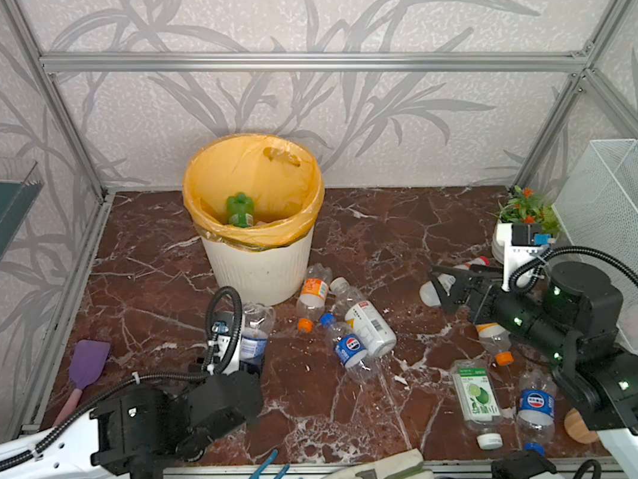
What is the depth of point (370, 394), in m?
0.88
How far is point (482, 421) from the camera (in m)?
0.81
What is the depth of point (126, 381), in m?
0.52
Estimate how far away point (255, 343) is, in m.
0.66
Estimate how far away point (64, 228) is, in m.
1.11
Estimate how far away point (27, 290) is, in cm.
95.5
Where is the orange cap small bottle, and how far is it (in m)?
(310, 304), 0.984 m
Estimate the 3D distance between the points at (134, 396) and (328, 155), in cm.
85.1
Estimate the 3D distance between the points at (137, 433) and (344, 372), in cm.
51.8
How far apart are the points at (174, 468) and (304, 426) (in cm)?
24.8
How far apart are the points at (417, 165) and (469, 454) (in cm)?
72.1
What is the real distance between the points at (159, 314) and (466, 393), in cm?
66.0
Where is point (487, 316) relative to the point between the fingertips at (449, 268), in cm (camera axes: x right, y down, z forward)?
2.2, 5.8, -8.3
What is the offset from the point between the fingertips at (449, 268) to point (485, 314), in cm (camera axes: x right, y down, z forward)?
1.7, 5.5, -8.8
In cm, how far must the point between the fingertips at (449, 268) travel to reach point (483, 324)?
10.6
